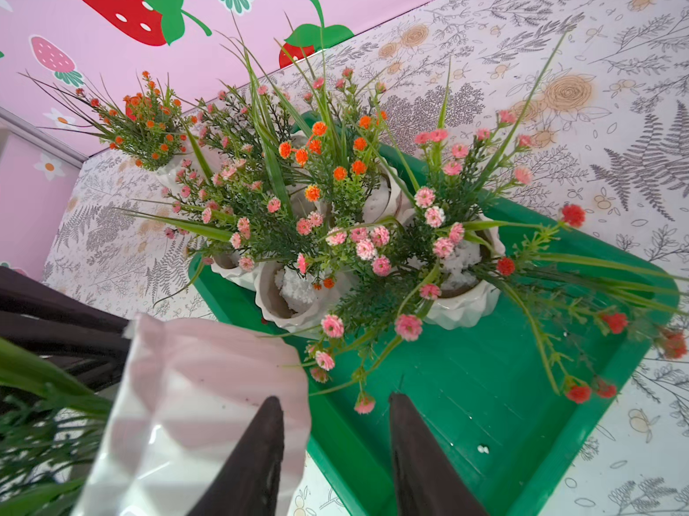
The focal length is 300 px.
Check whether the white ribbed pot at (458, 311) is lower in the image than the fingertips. No.
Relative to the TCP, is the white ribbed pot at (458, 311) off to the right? Yes
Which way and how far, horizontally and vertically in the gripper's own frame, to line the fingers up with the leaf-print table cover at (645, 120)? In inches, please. To line the gripper up with the leaf-print table cover at (645, 120) in its own frame, it should move 11.2 inches to the right and 2.5 inches up.
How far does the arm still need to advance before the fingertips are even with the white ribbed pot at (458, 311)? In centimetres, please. Looking down the gripper's axis, the fingertips are behind the white ribbed pot at (458, 311) by 12.2 centimetres.
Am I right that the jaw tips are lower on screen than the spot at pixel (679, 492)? No.
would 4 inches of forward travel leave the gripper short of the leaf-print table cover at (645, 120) Yes
